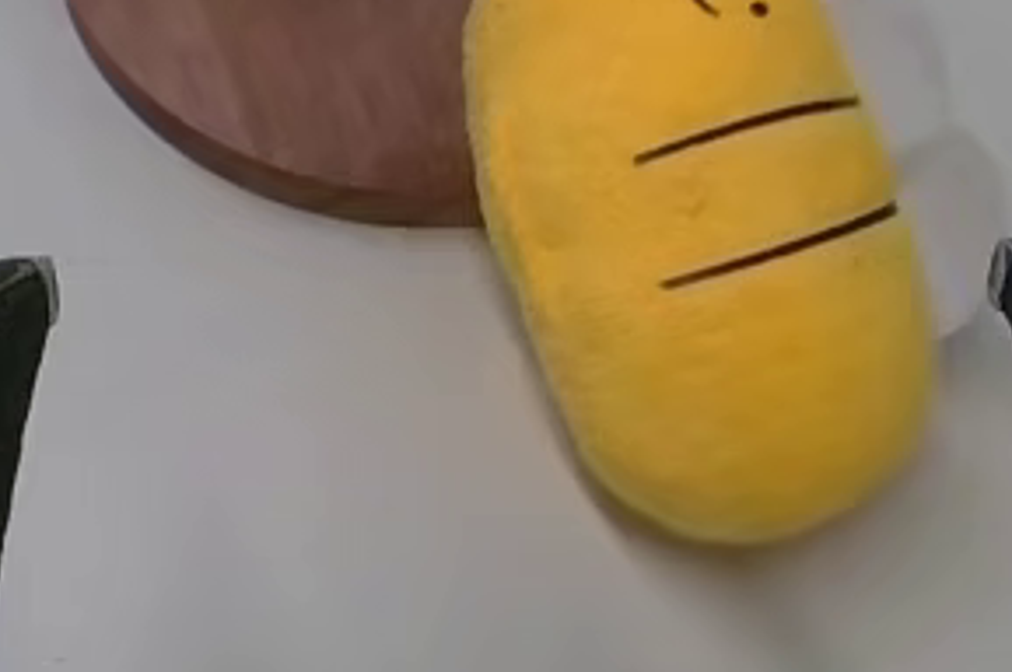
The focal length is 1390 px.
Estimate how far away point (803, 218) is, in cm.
20.4
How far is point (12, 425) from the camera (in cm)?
9.5
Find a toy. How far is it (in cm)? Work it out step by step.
Pixel: (698, 225)
Endpoints: (503, 261), (870, 112)
Size in the image = √((870 - 503)² + (261 - 112)²) = 396 px
True size ≈ 6.3 cm
Depth = focal length × true size / size in the image = 1390 × 6.3 / 396 = 22.1 cm
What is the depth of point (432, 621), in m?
0.219
